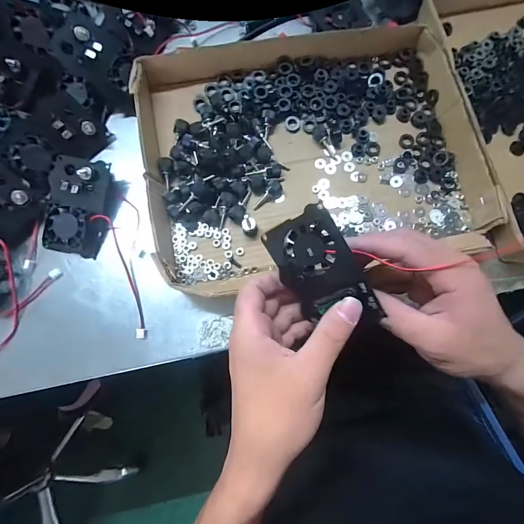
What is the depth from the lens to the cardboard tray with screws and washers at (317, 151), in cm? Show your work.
Edges: (146, 190), (476, 132)
Physical size across the line of sight: about 33.2 cm
Apparent size = sqrt((476 - 146)^2 + (190 - 132)^2) = 335 px
Focal length: about 310 px
Depth = focal length * physical size / apparent size = 310 * 33.2 / 335 = 30.7 cm
